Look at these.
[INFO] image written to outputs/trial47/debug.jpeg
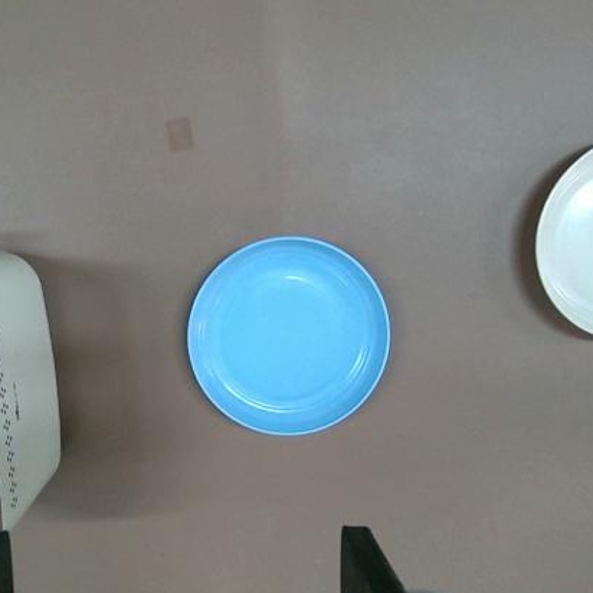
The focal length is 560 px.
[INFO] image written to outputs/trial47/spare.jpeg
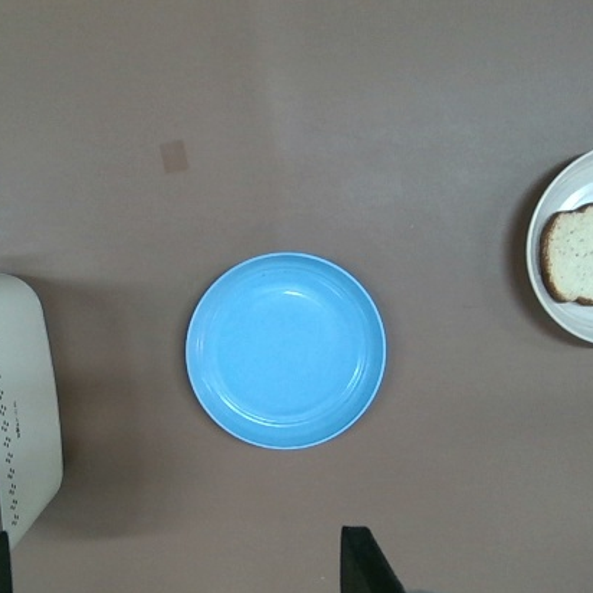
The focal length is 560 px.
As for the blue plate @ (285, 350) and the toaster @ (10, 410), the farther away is the blue plate.
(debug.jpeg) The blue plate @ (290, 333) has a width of 20.2 cm.
